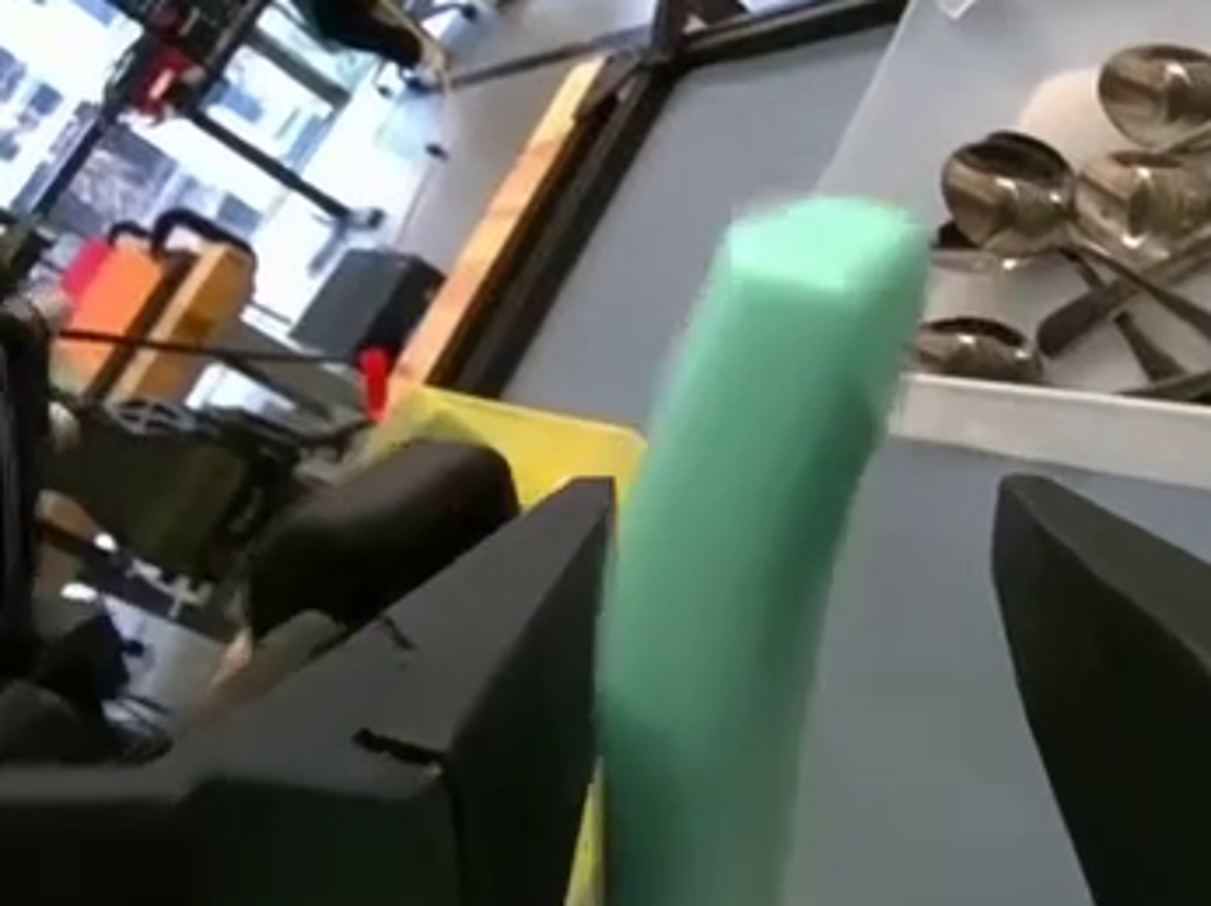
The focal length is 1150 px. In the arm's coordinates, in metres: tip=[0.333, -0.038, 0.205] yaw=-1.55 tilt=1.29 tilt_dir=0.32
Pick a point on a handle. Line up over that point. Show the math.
Handle: at (750, 491)
Going straight down, the gripper lands: right of the image
Offset right in the image ≈ 0.009 m (as if seen from straight overhead; perspective puts the point's pixel left of the landing spot)
Offset up in the image ≈ -0.010 m
Image right, in the arm's axes = (cos(yaw), sin(yaw)) = (cos(-1.55), sin(-1.55)) = (0.021, -1.000)
Image up, in the arm's axes = (-sin(yaw), cos(yaw)) = (1.000, 0.021)
Move = offset right × image right + offset up × image up = 0.009 × (0.021, -1.000) + (-0.010) × (1.000, 0.021) = (-0.010, -0.009) m
Target = tip + move = (0.333, -0.038) + (-0.010, -0.009) = (0.323, -0.047) m
Distance to move = √((-0.010)² + (-0.009)²) = 0.013 m
Lined up to begin with (within 0.02 m)? 0.013 < 0.02, so yes
